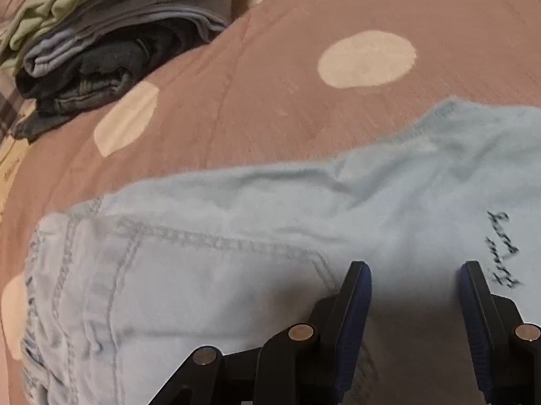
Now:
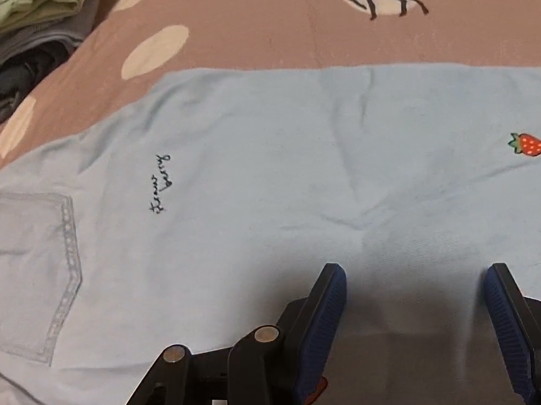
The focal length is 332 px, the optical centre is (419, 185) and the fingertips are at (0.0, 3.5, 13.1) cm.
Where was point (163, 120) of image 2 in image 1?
[490, 168]
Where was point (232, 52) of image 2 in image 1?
[491, 83]
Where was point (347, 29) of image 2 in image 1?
out of view
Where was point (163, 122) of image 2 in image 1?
[492, 170]
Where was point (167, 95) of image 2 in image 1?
[497, 138]
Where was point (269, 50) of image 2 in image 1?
[535, 91]
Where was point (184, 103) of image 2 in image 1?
[518, 150]
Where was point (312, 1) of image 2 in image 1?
[539, 38]
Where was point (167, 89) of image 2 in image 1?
[495, 131]
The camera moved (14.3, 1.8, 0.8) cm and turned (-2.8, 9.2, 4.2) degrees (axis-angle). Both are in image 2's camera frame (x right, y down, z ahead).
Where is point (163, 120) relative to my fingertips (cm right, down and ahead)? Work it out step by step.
In image 1: (490, 168)
Lens distortion: too large to triangulate
Estimated depth ≈ 14.1 cm
Right of the camera ≈ -14.2 cm
Down from the camera ≈ -3.6 cm
From the fingertips = (right, down, depth) − fingertips = (-14.2, -3.6, 14.1) − (0.0, 3.5, 13.1) = (-14.2, -7.1, 1.0) cm
Between the fingers? no
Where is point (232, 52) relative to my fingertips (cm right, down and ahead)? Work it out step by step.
In image 1: (491, 83)
Lens distortion: too large to triangulate
Estimated depth ≈ 19.4 cm
Right of the camera ≈ -13.2 cm
Down from the camera ≈ -9.4 cm
From the fingertips = (right, down, depth) − fingertips = (-13.2, -9.4, 19.4) − (0.0, 3.5, 13.1) = (-13.2, -12.9, 6.3) cm
Between the fingers? no
